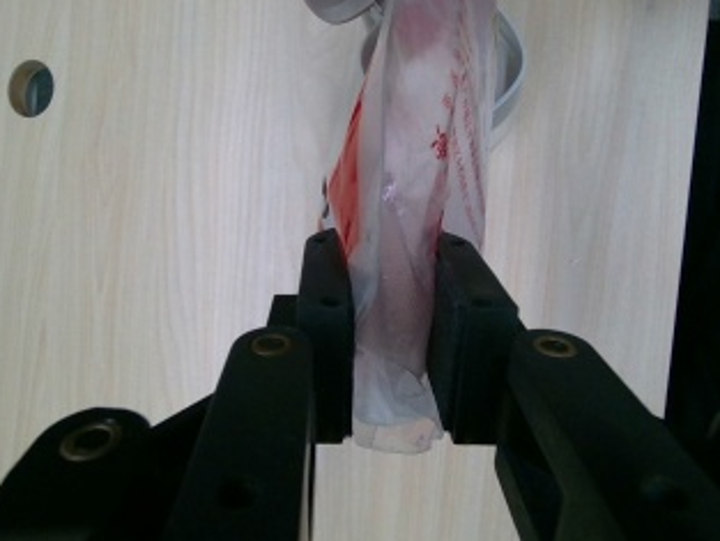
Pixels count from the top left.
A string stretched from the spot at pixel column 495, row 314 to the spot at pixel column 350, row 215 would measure 3.7 centimeters.
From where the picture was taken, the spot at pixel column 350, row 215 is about 10.4 centimeters away.
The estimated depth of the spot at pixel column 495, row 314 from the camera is 8.2 centimeters.
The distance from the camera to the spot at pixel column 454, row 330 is 8.5 centimeters.
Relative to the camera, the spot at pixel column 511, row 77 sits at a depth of 24.8 centimeters.
